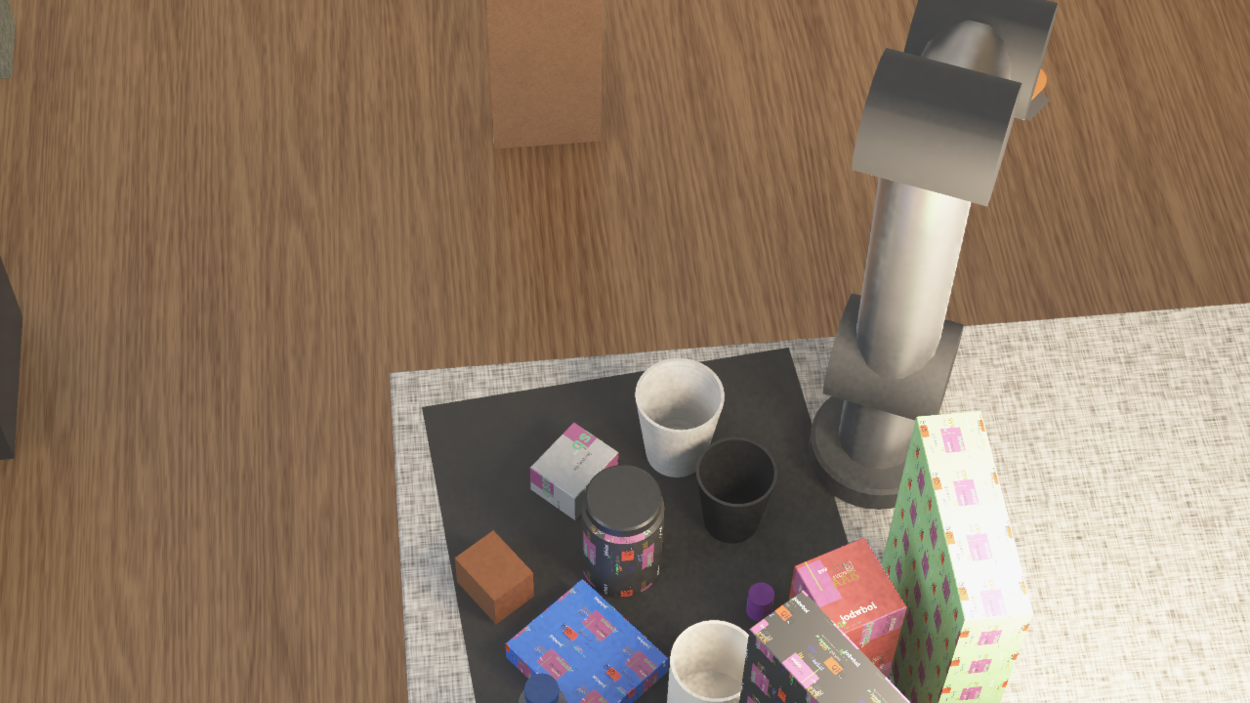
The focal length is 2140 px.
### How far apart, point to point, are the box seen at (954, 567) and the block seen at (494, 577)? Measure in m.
0.48 m

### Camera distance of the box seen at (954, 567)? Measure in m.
1.70 m

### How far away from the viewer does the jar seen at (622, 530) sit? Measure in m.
1.92 m

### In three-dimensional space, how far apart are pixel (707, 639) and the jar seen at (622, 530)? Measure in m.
0.12 m

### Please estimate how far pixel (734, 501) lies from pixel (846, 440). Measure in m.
0.12 m

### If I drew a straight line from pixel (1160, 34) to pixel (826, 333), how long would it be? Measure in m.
0.86 m

